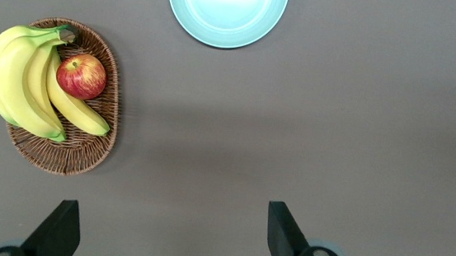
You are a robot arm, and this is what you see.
In the end effector's own frame, reaching the red-yellow apple takes a move of 17.1 cm left, 5.4 cm up and 34.9 cm forward.
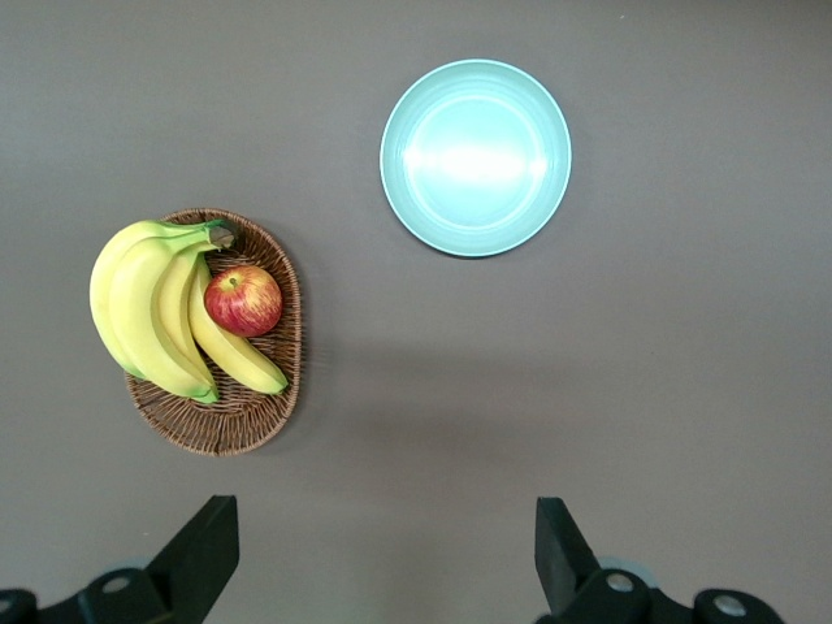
In the end effector's own frame, reaching the red-yellow apple takes a move of 16.9 cm left, 5.1 cm up and 35.1 cm forward.
